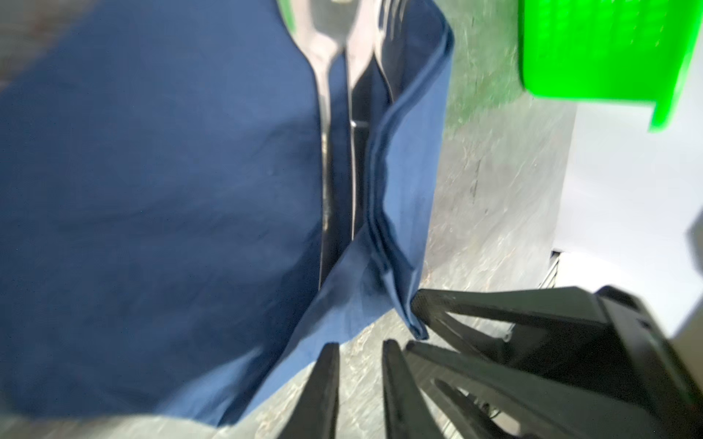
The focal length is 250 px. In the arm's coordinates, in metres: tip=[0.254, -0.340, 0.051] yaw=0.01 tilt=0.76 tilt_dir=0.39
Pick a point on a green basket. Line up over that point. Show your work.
Green basket: at (601, 49)
Going straight down, the gripper lands at: (315, 325)
Gap right in the picture ≈ 0.206 m
Gap up in the picture ≈ 0.142 m
Picture right, in the arm's axes = (cos(yaw), sin(yaw)) = (cos(0.01), sin(0.01)) = (1.000, 0.010)
Picture up, in the arm's axes = (-sin(yaw), cos(yaw)) = (-0.010, 1.000)
Move = gap right × picture right + gap up × picture up = 0.206 × (1.000, 0.010) + 0.142 × (-0.010, 1.000) = (0.205, 0.144) m
New position = tip + move = (0.254, -0.340) + (0.205, 0.144) = (0.459, -0.196) m
Length of the move = √(0.205² + 0.144²) = 0.251 m
Lined up before the move (within 0.02 m)? 0.251 ≥ 0.02, so no
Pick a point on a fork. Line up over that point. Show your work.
Fork: at (389, 48)
Going straight down, the gripper lands at: (315, 325)
Gap right in the picture ≈ 0.046 m
Gap up in the picture ≈ 0.120 m
Picture right, in the arm's axes = (cos(yaw), sin(yaw)) = (cos(0.01), sin(0.01)) = (1.000, 0.010)
Picture up, in the arm's axes = (-sin(yaw), cos(yaw)) = (-0.010, 1.000)
Move = gap right × picture right + gap up × picture up = 0.046 × (1.000, 0.010) + 0.120 × (-0.010, 1.000) = (0.045, 0.120) m
New position = tip + move = (0.254, -0.340) + (0.045, 0.120) = (0.299, -0.220) m
Length of the move = √(0.045² + 0.120²) = 0.128 m
Lined up before the move (within 0.02 m)? 0.128 ≥ 0.02, so no
